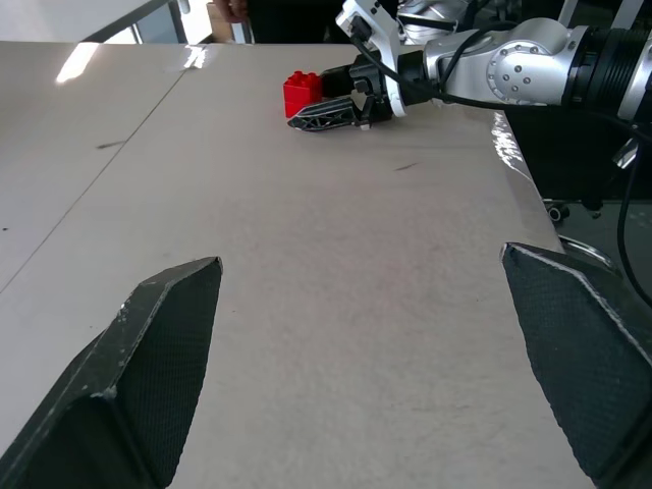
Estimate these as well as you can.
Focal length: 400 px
Operator: At what distance from the camera does the point at <29, 216> appear?
Robot: 33.0 cm
Operator: At what distance from the camera does the point at <216, 164> appear?
Robot: 37.0 cm
Operator: At what distance from the camera does the point at <514, 44> appear?
Robot: 30.4 cm
